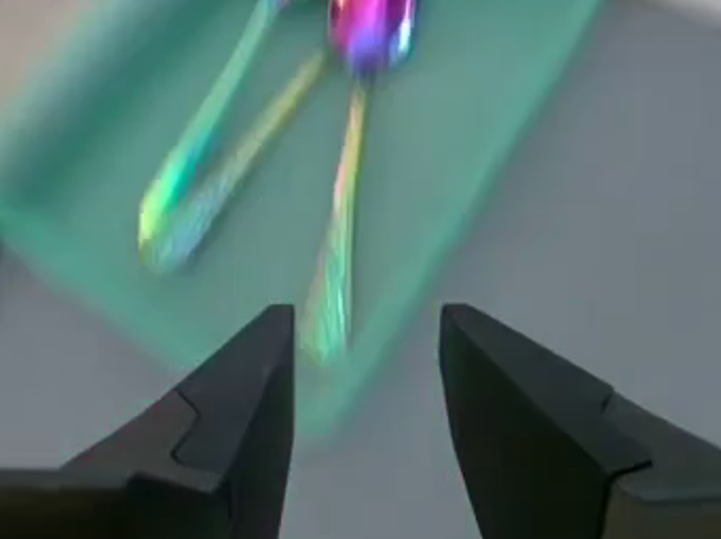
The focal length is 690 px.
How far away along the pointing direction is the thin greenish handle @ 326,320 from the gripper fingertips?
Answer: 158 mm
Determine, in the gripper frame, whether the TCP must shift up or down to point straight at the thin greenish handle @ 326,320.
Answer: down
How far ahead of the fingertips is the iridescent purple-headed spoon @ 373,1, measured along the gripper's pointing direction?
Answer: 240 mm
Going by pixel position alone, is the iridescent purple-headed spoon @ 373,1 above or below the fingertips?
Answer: above
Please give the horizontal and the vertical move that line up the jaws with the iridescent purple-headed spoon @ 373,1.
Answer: 22 mm right; 39 mm up
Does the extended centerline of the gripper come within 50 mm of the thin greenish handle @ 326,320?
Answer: no
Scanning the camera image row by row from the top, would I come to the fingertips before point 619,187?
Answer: no
